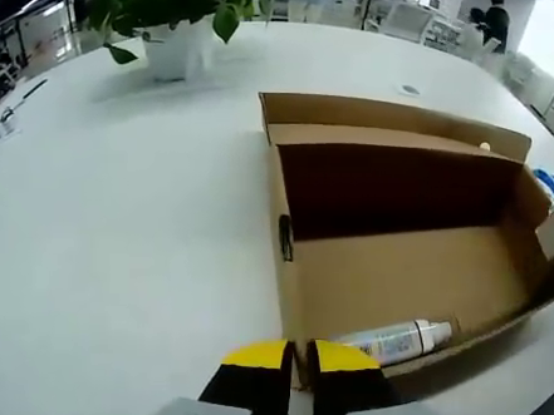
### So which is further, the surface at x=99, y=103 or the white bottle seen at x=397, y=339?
surface at x=99, y=103

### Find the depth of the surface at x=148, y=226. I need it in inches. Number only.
10

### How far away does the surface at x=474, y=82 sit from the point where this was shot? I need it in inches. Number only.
25

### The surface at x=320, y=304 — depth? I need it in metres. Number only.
0.20

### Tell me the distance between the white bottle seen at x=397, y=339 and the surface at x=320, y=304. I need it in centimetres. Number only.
7

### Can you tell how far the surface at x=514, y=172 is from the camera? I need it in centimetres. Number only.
21

